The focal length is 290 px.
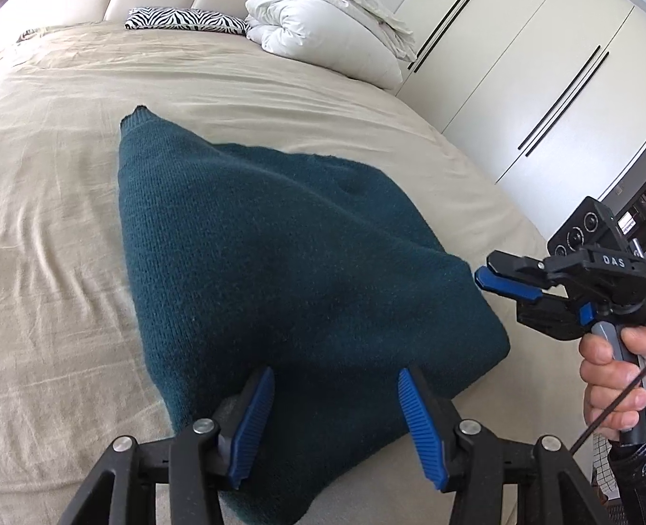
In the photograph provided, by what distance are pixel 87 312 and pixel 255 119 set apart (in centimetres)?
29.9

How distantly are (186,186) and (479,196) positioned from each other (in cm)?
62.8

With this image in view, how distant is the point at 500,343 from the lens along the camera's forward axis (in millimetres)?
202

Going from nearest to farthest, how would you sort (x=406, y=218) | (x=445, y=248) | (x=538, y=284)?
1. (x=538, y=284)
2. (x=406, y=218)
3. (x=445, y=248)

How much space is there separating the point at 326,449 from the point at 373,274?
103 mm

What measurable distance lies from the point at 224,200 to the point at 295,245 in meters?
0.043

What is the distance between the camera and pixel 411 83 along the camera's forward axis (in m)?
1.721

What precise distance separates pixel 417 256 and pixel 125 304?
0.195 meters

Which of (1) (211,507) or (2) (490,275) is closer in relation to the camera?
(1) (211,507)

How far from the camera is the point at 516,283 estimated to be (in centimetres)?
19.7

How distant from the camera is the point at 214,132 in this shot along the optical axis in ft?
0.882

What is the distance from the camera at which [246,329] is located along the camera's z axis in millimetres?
115

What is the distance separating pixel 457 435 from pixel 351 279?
10.5 cm

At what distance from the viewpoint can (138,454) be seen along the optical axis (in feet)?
0.192

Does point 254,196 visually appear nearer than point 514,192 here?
Yes

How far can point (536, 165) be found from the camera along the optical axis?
1231 millimetres

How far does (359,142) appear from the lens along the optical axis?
429 mm

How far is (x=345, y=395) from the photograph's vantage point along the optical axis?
0.132 metres

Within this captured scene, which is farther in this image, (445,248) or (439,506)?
(445,248)

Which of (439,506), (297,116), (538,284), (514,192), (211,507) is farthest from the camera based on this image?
(514,192)

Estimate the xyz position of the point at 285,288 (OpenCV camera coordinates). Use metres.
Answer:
(-0.017, 0.012, 0.133)

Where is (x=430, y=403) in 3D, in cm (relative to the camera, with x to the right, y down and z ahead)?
(3.6, 4.6, 8.4)

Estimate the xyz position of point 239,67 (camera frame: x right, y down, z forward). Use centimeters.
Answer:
(-18.5, -43.6, 52.4)
